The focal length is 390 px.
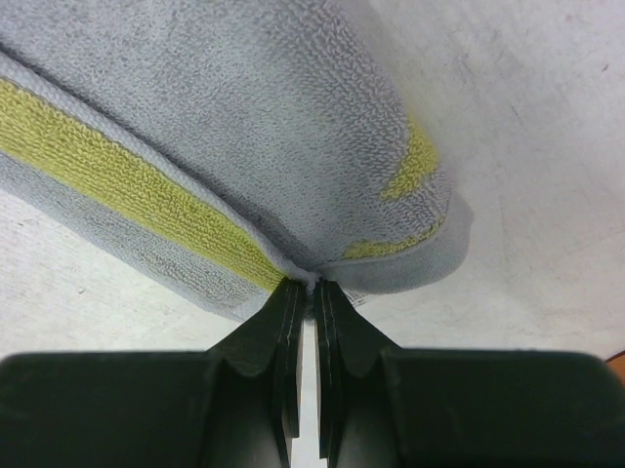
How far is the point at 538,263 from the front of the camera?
0.524 ft

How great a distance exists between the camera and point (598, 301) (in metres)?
0.18

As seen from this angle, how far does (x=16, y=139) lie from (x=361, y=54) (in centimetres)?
11.4

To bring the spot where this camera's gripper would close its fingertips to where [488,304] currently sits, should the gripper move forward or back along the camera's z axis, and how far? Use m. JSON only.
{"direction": "forward", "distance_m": 0.031}

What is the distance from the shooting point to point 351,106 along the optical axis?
0.375 ft

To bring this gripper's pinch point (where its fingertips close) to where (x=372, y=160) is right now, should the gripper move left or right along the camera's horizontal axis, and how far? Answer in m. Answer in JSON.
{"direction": "right", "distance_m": 0.023}

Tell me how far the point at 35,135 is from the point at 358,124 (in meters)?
0.10

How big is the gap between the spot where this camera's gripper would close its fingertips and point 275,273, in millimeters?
16

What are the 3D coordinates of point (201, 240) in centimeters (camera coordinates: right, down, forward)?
(-4.3, 0.3, 15.3)

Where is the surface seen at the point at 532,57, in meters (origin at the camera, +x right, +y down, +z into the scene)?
(0.059, -0.047, 0.101)

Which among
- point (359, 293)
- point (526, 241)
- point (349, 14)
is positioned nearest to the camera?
point (349, 14)

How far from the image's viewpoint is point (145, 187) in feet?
0.45

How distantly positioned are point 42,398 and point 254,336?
57mm

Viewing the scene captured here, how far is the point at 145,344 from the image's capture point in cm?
20.8

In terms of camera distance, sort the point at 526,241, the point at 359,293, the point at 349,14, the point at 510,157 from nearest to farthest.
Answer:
the point at 349,14 < the point at 510,157 < the point at 526,241 < the point at 359,293

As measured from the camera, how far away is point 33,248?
0.506 ft

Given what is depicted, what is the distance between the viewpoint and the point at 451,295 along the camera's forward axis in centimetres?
17.5

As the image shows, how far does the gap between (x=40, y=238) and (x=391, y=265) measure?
142 millimetres

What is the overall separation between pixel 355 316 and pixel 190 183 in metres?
0.08

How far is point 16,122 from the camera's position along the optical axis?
4.77 inches

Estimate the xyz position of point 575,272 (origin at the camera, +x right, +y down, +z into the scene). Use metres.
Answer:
(0.114, 0.017, 0.164)

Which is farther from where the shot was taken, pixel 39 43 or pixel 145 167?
pixel 145 167

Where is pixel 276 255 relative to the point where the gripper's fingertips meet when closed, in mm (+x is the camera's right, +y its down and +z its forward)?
(-10, -10, 3)

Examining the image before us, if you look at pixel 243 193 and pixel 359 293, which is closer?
pixel 243 193

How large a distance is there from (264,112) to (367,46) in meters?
0.04

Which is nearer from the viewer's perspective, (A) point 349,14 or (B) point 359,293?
(A) point 349,14

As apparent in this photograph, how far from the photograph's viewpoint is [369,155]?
0.13 metres
